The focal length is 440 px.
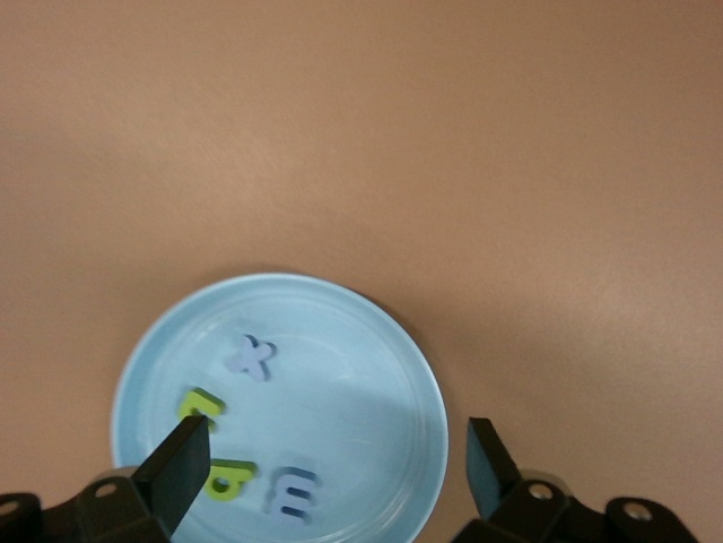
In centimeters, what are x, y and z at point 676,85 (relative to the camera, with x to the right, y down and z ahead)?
(19.2, -11.8, 26.7)

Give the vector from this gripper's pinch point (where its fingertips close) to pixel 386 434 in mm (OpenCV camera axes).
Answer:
(24, 39, 114)

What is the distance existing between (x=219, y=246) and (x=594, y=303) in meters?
0.24

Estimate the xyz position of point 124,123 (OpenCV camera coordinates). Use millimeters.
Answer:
(-150, -95, 272)

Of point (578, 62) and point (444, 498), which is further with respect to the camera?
point (444, 498)

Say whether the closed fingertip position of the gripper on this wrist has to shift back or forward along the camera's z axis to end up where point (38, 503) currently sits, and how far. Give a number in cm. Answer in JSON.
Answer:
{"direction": "back", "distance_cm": 6.1}

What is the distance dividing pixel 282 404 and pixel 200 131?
17.9cm

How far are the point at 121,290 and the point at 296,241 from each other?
11.7cm

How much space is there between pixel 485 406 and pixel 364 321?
98mm

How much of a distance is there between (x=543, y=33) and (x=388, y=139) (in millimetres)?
115

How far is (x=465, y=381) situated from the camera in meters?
0.28

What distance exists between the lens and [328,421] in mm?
280

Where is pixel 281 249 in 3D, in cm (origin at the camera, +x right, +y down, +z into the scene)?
(-5.3, -1.7, 27.7)

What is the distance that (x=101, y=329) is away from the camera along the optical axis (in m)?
0.28

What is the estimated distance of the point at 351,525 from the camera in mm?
279

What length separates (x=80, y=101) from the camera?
27.1cm

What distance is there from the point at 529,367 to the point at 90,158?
308mm

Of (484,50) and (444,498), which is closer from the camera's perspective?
(484,50)

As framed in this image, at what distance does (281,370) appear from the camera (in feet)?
0.91

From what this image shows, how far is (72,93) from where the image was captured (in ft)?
0.89

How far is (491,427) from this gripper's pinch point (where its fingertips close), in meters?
0.06

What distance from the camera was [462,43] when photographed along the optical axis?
267mm

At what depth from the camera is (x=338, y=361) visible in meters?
0.28

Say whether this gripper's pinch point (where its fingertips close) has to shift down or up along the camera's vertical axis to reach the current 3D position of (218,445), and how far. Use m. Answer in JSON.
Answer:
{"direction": "down", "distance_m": 0.047}
